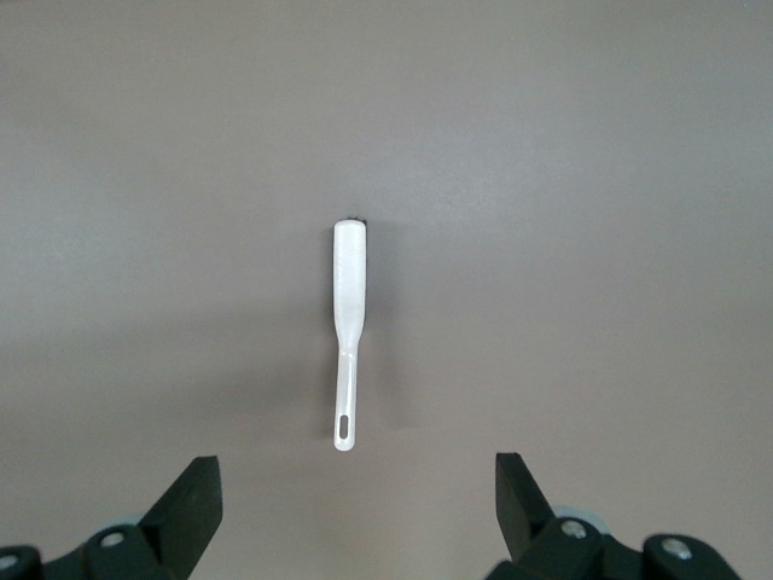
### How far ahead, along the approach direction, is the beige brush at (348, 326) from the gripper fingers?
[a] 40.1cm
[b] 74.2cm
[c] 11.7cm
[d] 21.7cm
a

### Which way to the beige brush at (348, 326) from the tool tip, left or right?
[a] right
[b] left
b

